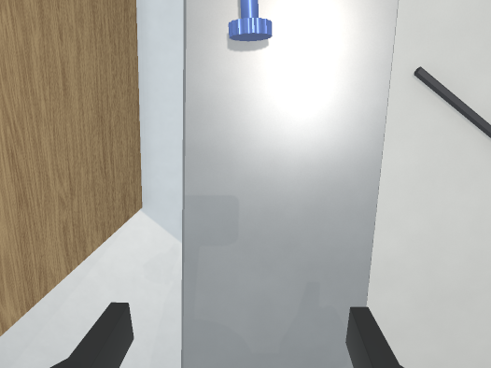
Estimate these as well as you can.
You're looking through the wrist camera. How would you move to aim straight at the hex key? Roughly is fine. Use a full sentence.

To aim the arm at the hex key, jog it 14 centimeters to the right and 9 centimeters up.

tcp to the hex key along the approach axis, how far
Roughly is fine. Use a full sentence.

The forward offset of the hex key from the gripper's fingertips along the gripper's pointing direction is 8 centimeters.

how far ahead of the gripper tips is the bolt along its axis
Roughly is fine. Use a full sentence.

Counting only the direction the gripper points, the bolt is ahead of the jaw tips by 7 centimeters.

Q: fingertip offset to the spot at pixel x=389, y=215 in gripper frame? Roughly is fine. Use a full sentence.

Reaching the spot at pixel x=389, y=215 means the fingers travel 10 centimeters to the right, 2 centimeters up and 8 centimeters forward.

